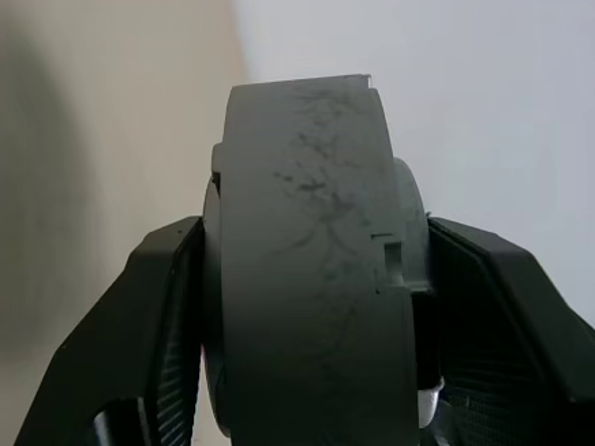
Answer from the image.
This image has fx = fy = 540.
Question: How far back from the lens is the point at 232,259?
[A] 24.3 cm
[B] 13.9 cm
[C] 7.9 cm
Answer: [C]

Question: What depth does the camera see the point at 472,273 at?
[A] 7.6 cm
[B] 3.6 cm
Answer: [A]

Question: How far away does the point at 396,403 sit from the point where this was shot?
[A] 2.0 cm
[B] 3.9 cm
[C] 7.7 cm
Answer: [C]

